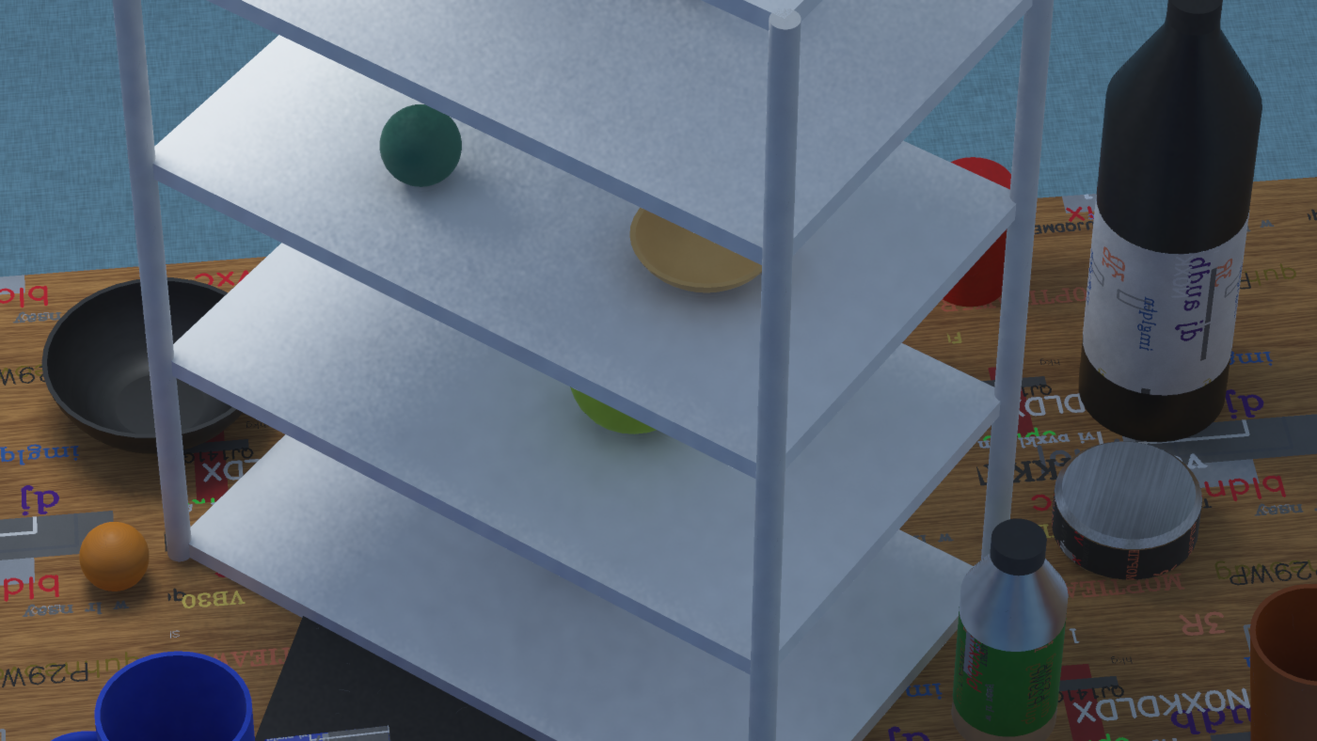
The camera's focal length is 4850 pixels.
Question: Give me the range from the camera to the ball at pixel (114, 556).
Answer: 2.75 metres

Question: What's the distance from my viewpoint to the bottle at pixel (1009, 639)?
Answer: 2.63 metres

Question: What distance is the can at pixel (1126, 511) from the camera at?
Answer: 2.78 metres

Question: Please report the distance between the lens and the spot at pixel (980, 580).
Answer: 2.63 metres

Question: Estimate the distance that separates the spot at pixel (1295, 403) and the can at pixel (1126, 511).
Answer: 0.17 metres

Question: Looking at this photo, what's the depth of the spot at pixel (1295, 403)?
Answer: 2.89 metres

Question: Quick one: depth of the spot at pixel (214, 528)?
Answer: 2.80 metres

